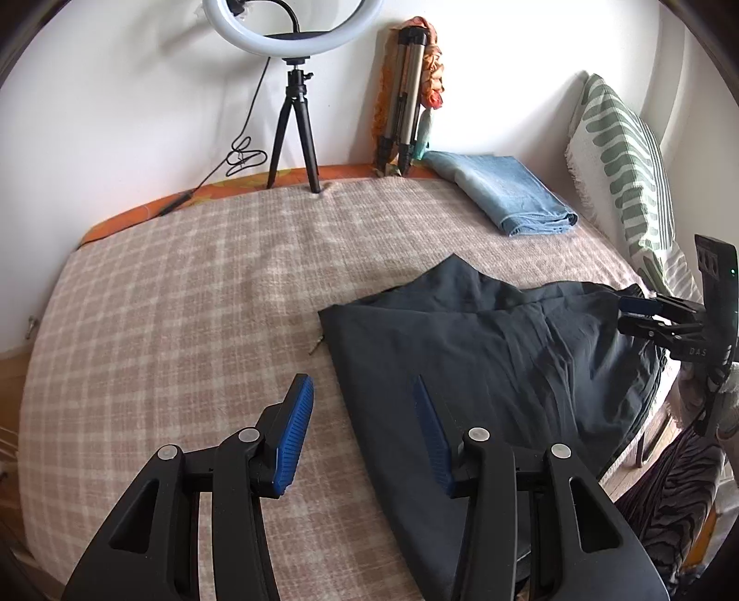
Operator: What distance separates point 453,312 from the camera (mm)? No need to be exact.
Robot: 278 mm.
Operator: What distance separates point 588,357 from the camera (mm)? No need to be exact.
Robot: 246 mm.
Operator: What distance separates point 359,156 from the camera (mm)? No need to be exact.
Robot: 518 mm.
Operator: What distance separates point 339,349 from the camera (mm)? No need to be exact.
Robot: 233 mm.
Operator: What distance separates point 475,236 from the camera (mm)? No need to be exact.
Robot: 395 mm.
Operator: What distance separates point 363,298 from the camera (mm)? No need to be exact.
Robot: 282 mm.
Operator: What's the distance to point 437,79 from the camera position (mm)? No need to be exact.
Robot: 362 mm.
